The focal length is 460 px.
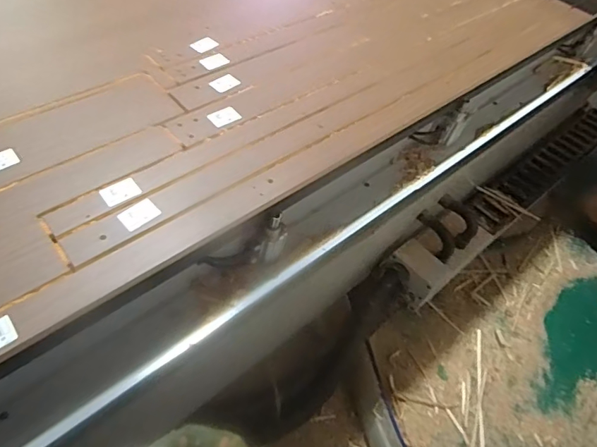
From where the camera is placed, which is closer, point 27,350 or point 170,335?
point 27,350

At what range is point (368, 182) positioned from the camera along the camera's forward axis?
1.133m

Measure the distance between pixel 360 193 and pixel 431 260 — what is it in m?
0.553

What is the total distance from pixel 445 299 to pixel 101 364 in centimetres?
142.3

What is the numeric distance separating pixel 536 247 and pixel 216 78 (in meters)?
1.748

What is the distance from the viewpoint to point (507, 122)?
140.6 centimetres

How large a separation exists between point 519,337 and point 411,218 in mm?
760

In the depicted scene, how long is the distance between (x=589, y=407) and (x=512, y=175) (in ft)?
2.842

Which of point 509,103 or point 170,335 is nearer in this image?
point 170,335

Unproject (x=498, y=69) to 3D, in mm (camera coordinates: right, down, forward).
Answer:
(515, -412, 1273)

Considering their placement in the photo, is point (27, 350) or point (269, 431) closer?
point (27, 350)

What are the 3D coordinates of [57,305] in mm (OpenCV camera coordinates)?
(-347, 117, 631)

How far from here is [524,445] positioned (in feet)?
5.535

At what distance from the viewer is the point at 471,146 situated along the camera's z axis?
128.8cm

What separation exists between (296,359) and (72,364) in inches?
34.44

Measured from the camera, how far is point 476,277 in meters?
2.052

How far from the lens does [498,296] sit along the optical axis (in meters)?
2.022

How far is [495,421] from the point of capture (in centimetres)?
170.5

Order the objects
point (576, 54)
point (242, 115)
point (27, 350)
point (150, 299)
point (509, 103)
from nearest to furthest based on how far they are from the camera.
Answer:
1. point (27, 350)
2. point (150, 299)
3. point (242, 115)
4. point (509, 103)
5. point (576, 54)

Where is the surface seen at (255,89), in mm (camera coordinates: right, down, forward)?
(-99, -303, 1009)

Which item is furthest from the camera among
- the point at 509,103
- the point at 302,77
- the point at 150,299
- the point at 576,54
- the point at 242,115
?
the point at 576,54

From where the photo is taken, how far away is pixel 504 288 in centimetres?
206.1

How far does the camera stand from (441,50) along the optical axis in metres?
1.251
